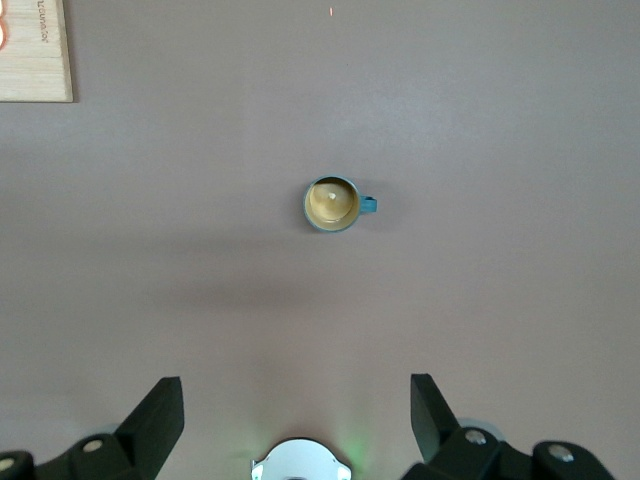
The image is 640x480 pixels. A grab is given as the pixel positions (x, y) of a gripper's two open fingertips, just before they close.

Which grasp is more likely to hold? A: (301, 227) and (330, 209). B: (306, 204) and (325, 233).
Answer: A

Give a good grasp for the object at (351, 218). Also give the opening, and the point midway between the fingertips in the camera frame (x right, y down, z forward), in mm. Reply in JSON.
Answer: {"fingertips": [[332, 176], [362, 217]], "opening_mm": 82, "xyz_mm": [41, -72, 627]}

